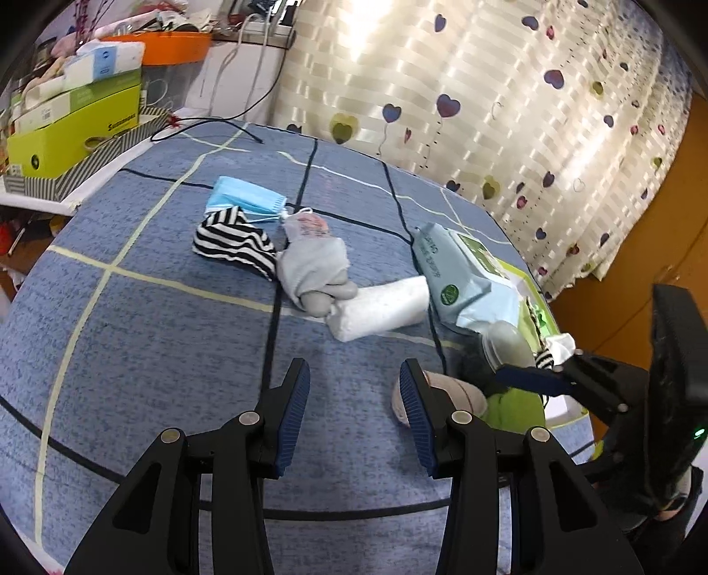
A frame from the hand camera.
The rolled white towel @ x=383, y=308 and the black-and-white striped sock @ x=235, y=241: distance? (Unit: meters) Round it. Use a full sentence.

A string stretched from the rolled white towel @ x=383, y=308 to the black-and-white striped sock @ x=235, y=241 would measure 0.14 meters.

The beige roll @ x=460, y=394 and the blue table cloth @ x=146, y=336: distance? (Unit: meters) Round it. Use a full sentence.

A string stretched from the beige roll @ x=460, y=394 to the blue table cloth @ x=146, y=336 would measure 0.24 meters.

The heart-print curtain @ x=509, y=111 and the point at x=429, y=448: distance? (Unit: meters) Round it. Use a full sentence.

A string stretched from the heart-print curtain @ x=509, y=111 to the point at x=429, y=448 would measure 0.79 meters.

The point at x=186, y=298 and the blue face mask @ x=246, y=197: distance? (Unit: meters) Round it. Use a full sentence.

A string stretched from the point at x=186, y=298 to the blue face mask @ x=246, y=197 would measure 0.13 meters.

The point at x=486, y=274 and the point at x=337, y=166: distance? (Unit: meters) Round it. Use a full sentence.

A string stretched from the point at x=486, y=274 to the point at x=337, y=166 would measure 0.34 meters.

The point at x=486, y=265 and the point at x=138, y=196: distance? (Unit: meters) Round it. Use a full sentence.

A string stretched from the point at x=486, y=265 to the point at x=138, y=196 would measure 0.41 meters.

